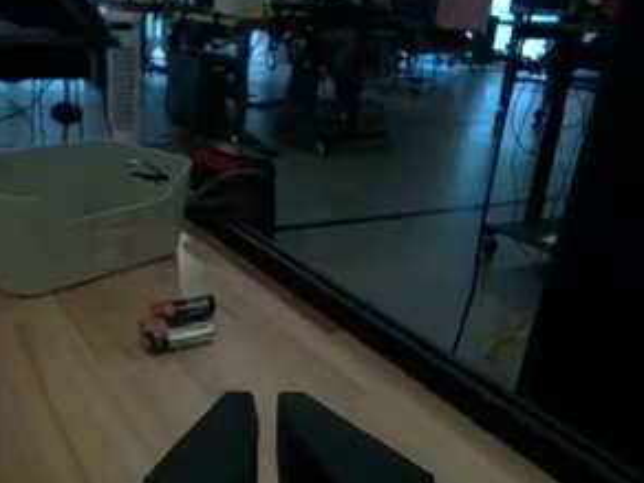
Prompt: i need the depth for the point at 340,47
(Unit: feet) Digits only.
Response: 15.7

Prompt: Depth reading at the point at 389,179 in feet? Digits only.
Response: 14.4

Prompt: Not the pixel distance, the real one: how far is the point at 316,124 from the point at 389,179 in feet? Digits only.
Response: 2.4

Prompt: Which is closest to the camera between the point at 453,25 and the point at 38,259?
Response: point at 38,259

